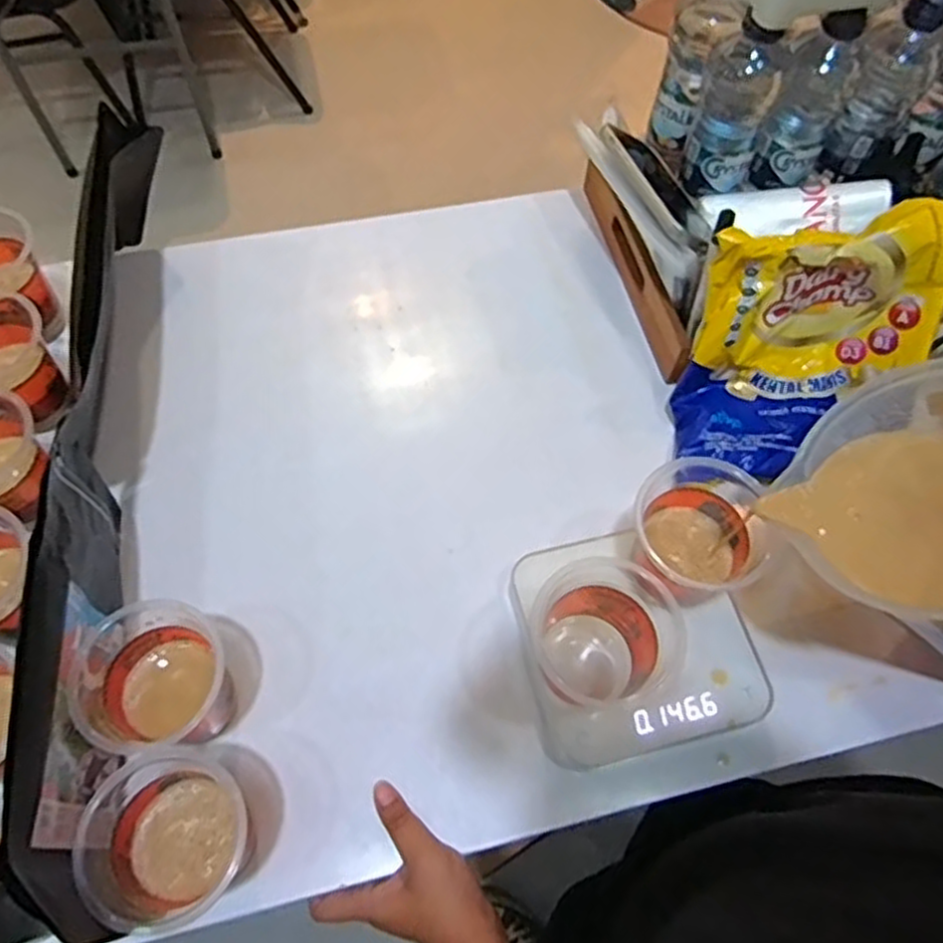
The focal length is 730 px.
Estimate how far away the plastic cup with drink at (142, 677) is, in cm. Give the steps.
Edge pixels: (68, 684), (233, 684)
Physical size ≈ 11.1 cm
Size in the image = 233 - 68 = 165 px
Distance from the camera = focal length · physical size / size in the image = 730 · 11.1 / 165 = 49.1 cm
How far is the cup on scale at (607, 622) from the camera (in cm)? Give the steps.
Edge pixels: (528, 632), (685, 632)
Physical size ≈ 10.8 cm
Size in the image = 685 - 528 = 157 px
Distance from the camera = focal length · physical size / size in the image = 730 · 10.8 / 157 = 50.2 cm
